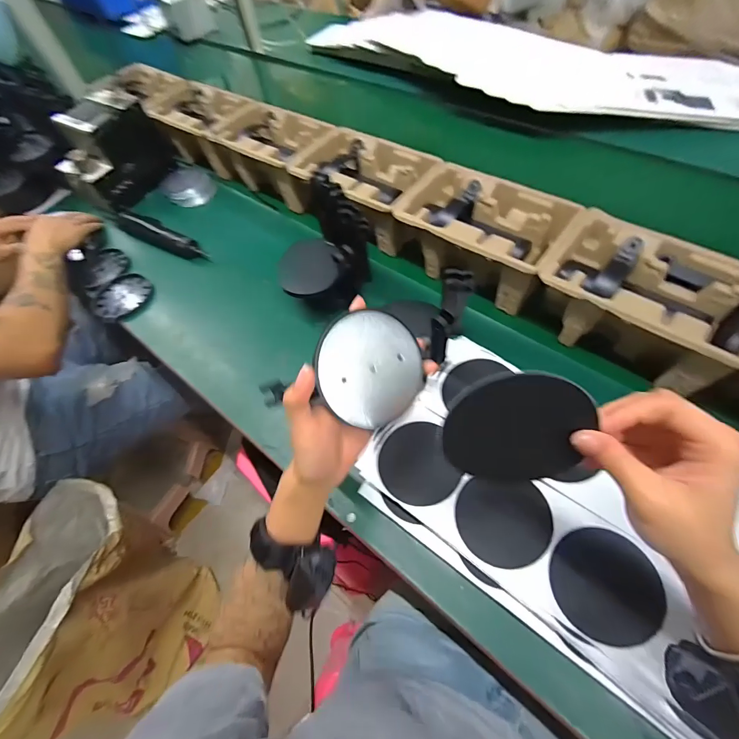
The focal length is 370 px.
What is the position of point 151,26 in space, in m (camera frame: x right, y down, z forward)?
(-0.818, -1.284, 1.393)

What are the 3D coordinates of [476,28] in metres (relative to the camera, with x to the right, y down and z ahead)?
(0.274, -0.872, 0.950)

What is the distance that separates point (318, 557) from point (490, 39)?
1.180 metres

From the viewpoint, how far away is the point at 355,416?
0.305 m

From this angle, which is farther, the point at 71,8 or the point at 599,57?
the point at 71,8

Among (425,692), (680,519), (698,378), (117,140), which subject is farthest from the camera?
(117,140)

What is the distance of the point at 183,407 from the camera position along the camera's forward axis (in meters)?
0.884

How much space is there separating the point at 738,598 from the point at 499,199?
0.509m

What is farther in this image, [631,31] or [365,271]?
[631,31]

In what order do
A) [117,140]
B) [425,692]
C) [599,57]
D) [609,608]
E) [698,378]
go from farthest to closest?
1. [599,57]
2. [117,140]
3. [698,378]
4. [425,692]
5. [609,608]

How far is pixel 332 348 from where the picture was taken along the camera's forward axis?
0.974ft

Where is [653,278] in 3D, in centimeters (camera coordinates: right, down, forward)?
(34.7, -11.1, 45.5)

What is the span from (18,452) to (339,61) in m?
1.225

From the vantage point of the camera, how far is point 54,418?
0.692 m

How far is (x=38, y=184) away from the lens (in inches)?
31.96

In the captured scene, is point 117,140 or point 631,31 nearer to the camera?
point 117,140

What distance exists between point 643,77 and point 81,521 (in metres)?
1.474

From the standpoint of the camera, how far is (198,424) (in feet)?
3.830

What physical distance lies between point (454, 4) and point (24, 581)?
1703 mm

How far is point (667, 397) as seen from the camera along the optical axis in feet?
0.703

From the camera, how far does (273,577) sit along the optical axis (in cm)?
34.4

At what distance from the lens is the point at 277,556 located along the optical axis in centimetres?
33.1

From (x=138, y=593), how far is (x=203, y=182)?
0.869 metres
